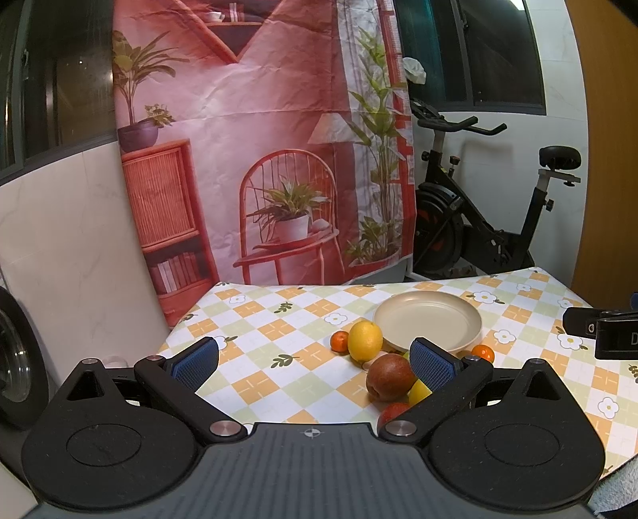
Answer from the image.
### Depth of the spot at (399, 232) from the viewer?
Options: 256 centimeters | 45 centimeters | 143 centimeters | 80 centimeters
143 centimeters

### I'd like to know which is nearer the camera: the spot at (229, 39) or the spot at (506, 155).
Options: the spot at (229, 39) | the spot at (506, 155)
the spot at (229, 39)

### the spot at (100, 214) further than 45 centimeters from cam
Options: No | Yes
Yes

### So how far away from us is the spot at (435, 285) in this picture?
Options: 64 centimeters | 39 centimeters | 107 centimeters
64 centimeters

